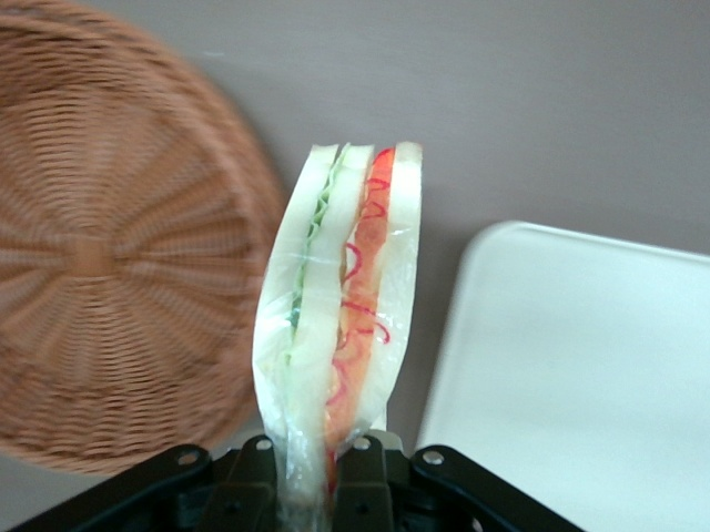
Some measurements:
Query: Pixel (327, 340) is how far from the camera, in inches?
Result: Looks like 4.9 inches.
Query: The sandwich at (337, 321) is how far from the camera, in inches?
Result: Looks like 5.0 inches.
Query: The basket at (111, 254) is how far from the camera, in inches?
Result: Looks like 11.5 inches.
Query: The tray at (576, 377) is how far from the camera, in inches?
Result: Looks like 12.1 inches.
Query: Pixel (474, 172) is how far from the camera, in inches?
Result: Looks like 11.0 inches.
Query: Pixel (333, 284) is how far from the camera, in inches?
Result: Looks like 5.2 inches.
